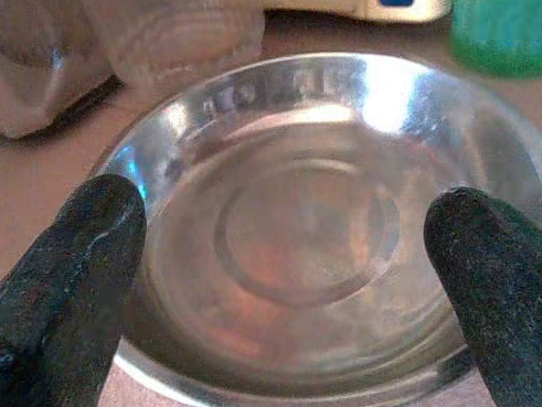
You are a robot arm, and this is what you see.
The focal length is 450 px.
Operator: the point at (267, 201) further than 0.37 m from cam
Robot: nope
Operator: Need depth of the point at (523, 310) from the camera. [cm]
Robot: 7.0 cm
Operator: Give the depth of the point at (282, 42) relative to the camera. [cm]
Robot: 26.9 cm
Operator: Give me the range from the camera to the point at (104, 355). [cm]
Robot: 7.6 cm
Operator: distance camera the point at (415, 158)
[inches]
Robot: 7.0 in
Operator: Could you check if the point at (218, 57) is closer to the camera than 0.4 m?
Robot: yep
